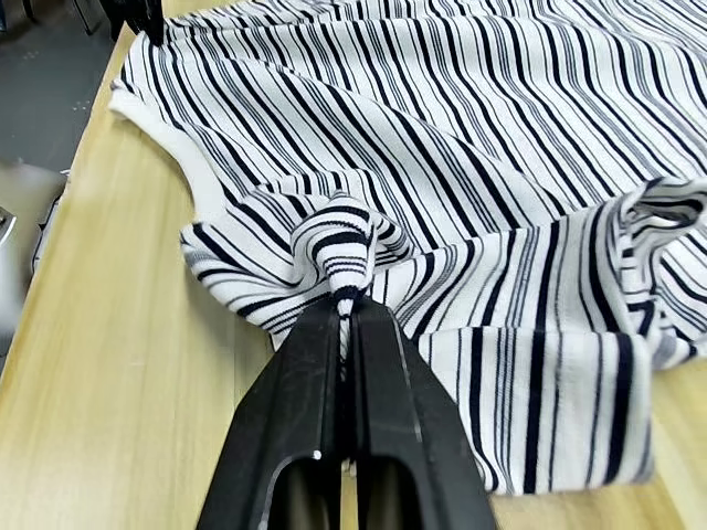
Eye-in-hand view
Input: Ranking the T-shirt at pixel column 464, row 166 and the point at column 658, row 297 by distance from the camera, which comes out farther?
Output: the T-shirt at pixel column 464, row 166
